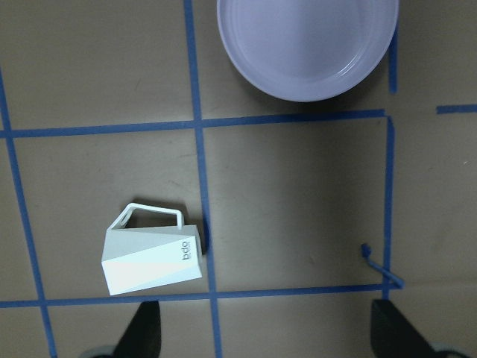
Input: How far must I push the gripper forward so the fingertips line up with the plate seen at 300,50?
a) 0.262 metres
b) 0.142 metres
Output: a) 0.262 metres
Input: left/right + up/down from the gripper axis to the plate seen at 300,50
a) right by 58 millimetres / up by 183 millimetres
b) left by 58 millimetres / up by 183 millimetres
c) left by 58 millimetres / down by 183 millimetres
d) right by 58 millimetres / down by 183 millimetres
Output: a) right by 58 millimetres / up by 183 millimetres
